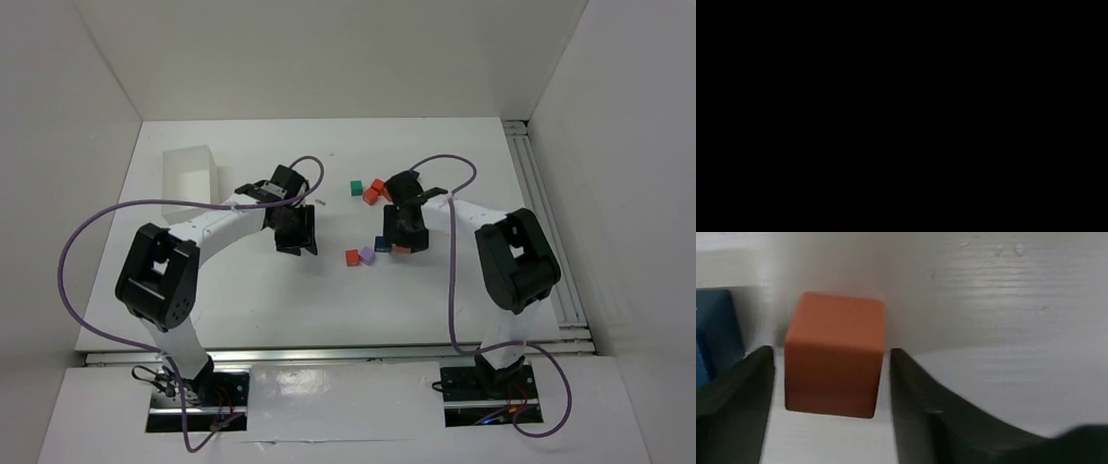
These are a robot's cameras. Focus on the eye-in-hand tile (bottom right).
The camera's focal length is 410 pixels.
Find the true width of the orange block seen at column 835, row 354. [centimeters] 2.9 cm
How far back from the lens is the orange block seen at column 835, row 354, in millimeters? 118 mm
